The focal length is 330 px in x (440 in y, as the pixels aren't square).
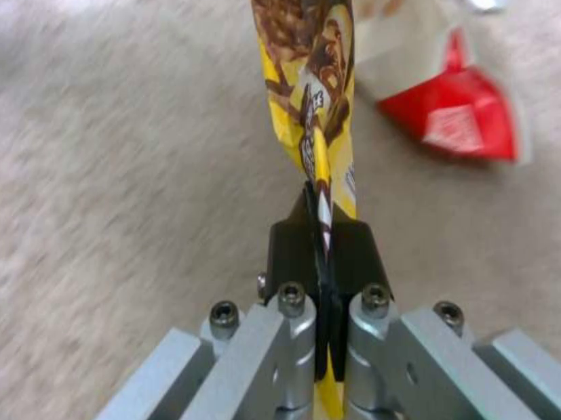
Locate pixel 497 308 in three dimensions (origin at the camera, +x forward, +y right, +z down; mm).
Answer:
(167, 114, 39)

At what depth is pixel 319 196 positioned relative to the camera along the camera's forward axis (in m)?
0.120

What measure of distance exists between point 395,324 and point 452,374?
0.065 feet

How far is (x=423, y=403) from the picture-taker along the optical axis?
0.073 metres

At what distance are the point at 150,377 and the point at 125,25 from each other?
0.215 m

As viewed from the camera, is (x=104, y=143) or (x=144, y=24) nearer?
(x=104, y=143)

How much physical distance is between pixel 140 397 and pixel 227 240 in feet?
0.326

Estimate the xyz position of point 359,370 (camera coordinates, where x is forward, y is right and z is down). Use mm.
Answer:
(94, 23, 35)

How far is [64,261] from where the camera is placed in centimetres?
14.9

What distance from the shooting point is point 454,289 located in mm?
169

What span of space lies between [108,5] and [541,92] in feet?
1.114

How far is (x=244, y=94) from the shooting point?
0.702ft

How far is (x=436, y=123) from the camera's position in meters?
0.202

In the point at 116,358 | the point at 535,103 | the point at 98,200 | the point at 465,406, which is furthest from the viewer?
the point at 535,103

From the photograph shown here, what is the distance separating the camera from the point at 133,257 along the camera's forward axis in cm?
15.3

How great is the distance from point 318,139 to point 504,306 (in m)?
0.127

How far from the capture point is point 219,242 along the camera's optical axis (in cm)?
16.4

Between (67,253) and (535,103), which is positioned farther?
(535,103)

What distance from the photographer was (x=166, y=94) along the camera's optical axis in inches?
8.07

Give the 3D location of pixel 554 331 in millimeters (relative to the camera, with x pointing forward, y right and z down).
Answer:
(165, 143, 48)

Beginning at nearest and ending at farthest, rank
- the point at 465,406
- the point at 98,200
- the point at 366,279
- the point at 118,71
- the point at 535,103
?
the point at 465,406, the point at 366,279, the point at 98,200, the point at 118,71, the point at 535,103

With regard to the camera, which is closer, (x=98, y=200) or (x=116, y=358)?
(x=116, y=358)

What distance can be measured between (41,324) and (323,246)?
0.117m
